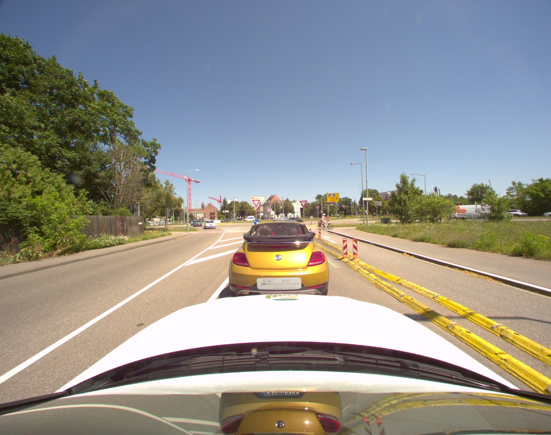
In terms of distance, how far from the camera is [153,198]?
120 ft

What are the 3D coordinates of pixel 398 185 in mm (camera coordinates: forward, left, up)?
(23308, -13449, 3449)

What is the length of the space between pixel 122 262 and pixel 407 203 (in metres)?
25.0

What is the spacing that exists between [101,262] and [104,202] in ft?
36.9

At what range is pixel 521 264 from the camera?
5555 mm

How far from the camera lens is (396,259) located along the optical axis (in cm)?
718

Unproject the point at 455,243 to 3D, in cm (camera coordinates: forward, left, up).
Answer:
(849, -724, -109)

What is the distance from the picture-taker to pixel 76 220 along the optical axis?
11.0 metres

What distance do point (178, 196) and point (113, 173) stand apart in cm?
1931

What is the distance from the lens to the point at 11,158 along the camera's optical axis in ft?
35.1

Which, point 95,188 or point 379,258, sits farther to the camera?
point 95,188

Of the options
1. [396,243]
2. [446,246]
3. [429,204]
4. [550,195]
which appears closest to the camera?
[446,246]

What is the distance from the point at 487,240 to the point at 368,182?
1404 centimetres

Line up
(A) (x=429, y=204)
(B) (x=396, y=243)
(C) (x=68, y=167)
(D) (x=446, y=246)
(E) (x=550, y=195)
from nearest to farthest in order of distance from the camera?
1. (D) (x=446, y=246)
2. (B) (x=396, y=243)
3. (C) (x=68, y=167)
4. (A) (x=429, y=204)
5. (E) (x=550, y=195)

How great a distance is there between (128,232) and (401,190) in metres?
27.1

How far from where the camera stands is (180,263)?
24.1ft

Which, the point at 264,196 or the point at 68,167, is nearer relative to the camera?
the point at 68,167

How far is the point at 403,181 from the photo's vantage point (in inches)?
913

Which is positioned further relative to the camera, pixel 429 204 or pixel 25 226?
pixel 429 204

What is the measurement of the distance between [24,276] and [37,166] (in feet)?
27.4

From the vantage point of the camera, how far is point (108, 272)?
6530 millimetres

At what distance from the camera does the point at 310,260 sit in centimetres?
353

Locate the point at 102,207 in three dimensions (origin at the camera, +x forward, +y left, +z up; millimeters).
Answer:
(15163, 12981, 612)
